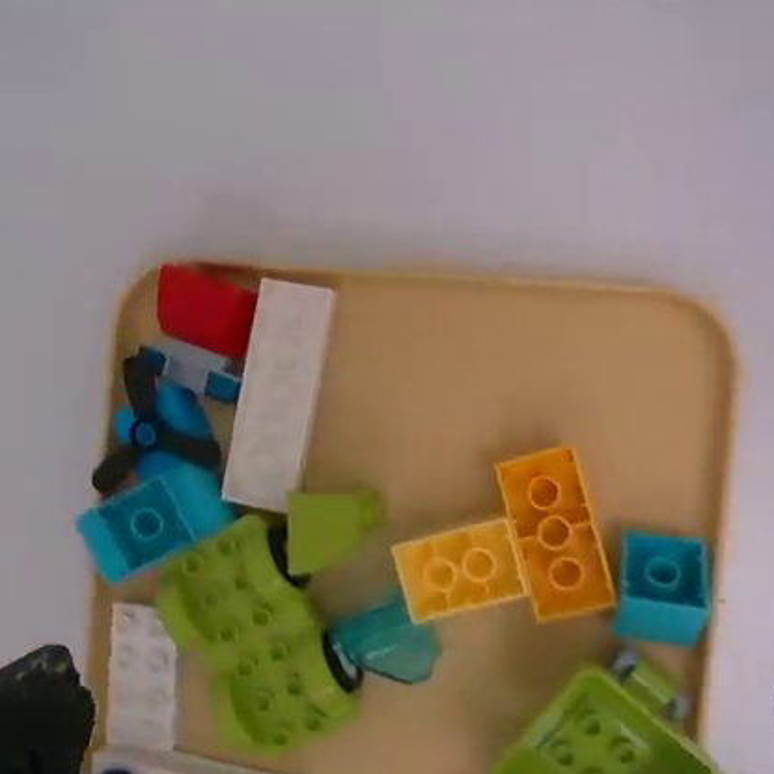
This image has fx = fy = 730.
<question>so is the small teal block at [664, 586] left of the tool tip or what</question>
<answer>No.</answer>
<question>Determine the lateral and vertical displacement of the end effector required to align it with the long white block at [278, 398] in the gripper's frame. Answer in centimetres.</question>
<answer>The gripper should go 6.4 centimetres left and 5.4 centimetres down.</answer>
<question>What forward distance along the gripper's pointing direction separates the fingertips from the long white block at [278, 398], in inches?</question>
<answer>Still 8.5 inches.</answer>
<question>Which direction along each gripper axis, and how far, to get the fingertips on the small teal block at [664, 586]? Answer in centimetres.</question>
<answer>The fingertips will meet the small teal block at [664, 586] after a gripper-frame move of 9.1 centimetres right, 10.7 centimetres down and 15.4 centimetres forward.</answer>
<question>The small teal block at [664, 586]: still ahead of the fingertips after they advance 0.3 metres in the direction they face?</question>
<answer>No.</answer>
